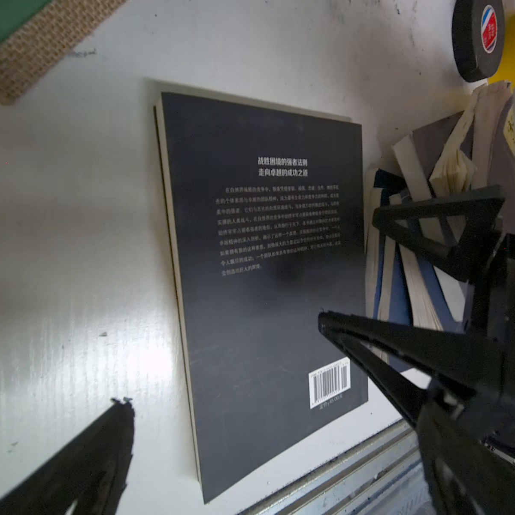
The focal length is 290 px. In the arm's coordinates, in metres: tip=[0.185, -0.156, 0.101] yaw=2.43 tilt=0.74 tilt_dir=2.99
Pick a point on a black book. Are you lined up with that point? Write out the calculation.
Black book: pixel (267, 268)
Where the gripper would land, going straight down: (187, 343)
Gap right in the picture ≈ 0.052 m
Gap up in the picture ≈ 0.034 m
Picture right, in the arm's axes = (cos(yaw), sin(yaw)) = (cos(2.43), sin(2.43)) = (-0.757, 0.653)
Picture up, in the arm's axes = (-sin(yaw), cos(yaw)) = (-0.653, -0.757)
Move = gap right × picture right + gap up × picture up = 0.052 × (-0.757, 0.653) + 0.034 × (-0.653, -0.757) = (-0.062, 0.008) m
Target = tip + move = (0.185, -0.156) + (-0.062, 0.008) = (0.123, -0.148) m
Distance to move = √((-0.062)² + 0.008²) = 0.063 m
Lined up (within 0.02 m)? 0.063 ≥ 0.02, so no
